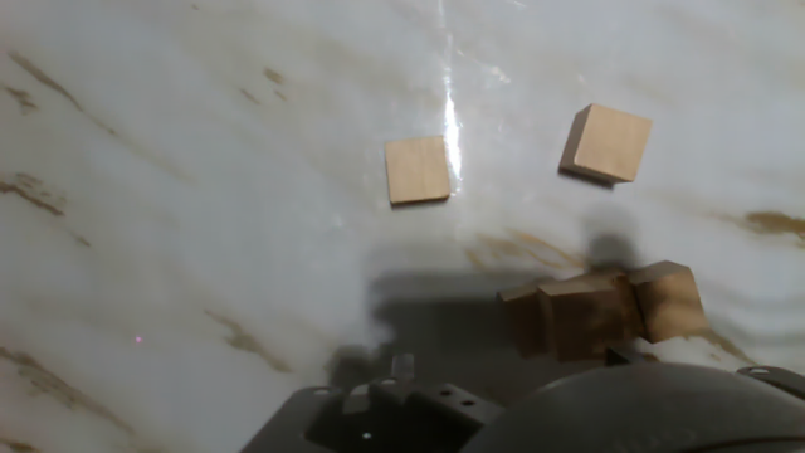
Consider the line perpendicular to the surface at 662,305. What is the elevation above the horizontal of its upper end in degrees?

89

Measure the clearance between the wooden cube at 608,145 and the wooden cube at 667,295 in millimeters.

45

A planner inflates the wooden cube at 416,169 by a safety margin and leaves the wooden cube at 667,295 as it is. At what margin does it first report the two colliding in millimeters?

98

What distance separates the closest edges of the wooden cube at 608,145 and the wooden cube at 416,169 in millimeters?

56

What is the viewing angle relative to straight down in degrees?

3

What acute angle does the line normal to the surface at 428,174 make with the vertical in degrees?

3

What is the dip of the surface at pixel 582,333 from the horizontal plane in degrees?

16

